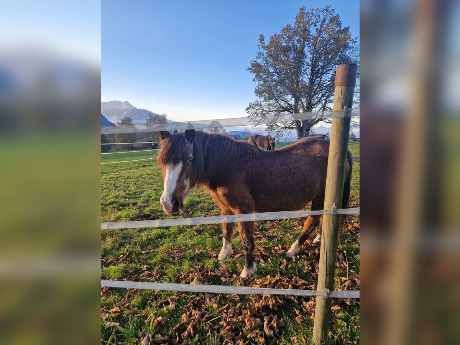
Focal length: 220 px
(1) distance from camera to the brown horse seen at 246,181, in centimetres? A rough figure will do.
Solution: 176
